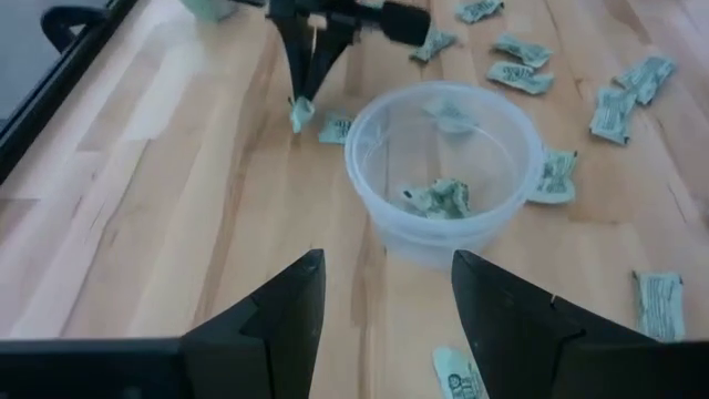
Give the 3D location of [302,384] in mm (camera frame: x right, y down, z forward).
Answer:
(-12, 41, 80)

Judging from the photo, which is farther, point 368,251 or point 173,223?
point 173,223

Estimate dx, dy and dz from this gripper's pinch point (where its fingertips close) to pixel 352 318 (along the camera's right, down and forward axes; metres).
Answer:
(-0.013, 0.056, 0.124)

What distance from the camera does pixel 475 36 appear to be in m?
0.387

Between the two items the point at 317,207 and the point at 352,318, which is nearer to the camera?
the point at 352,318

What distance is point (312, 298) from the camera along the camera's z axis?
86mm

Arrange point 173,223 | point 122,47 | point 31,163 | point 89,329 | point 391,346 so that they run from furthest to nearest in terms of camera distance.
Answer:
point 122,47, point 31,163, point 173,223, point 89,329, point 391,346

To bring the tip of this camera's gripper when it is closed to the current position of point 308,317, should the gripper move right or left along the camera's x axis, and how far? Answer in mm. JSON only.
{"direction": "left", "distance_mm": 21}

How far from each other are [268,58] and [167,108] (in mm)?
120

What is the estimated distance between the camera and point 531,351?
0.067m

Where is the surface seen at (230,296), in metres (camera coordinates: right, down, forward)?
(-0.088, 0.065, 0.250)

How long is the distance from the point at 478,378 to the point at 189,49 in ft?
1.478

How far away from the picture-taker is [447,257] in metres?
0.229

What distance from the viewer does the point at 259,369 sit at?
0.178ft

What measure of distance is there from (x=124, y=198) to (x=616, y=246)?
1.264ft

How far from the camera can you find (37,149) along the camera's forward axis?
353 millimetres

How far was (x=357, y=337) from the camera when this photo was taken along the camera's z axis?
227mm

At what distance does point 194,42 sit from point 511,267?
16.92 inches

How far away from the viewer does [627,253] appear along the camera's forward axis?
9.43 inches

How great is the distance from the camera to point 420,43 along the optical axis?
280 millimetres

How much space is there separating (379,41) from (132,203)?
29.7 cm

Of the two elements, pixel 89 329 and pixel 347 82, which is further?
pixel 347 82

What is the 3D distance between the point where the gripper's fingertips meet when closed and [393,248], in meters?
0.140

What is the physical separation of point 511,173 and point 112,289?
0.286 metres

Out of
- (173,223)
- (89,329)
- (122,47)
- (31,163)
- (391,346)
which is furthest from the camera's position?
(122,47)

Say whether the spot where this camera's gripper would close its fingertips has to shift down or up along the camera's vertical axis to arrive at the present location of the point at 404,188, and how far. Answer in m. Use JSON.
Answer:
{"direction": "up", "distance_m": 0.031}

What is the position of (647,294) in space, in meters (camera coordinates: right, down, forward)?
(0.175, 0.055, 0.215)
